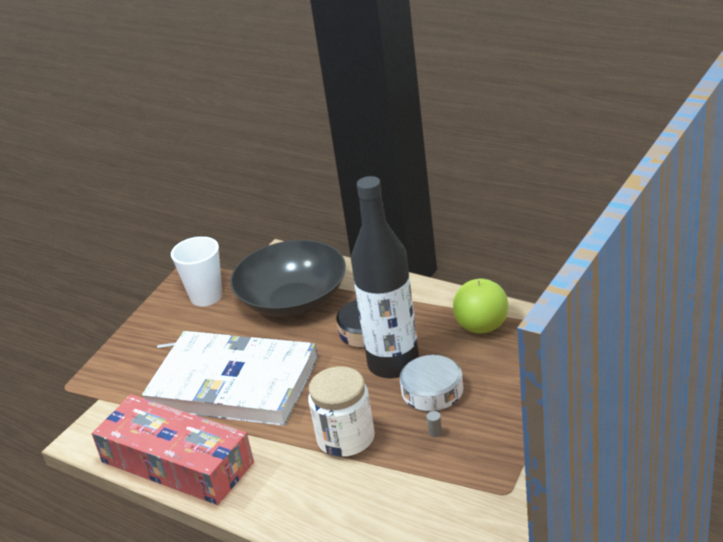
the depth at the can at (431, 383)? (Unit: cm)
about 148 centimeters
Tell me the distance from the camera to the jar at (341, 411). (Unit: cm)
about 138 centimeters
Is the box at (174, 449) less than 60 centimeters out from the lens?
nope
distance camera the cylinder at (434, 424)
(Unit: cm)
about 143 centimeters
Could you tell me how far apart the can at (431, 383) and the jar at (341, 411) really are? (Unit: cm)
about 15 centimeters
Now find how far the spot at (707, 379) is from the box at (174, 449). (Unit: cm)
about 71 centimeters
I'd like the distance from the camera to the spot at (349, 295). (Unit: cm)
about 172 centimeters
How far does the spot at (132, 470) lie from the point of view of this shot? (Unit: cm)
about 145 centimeters
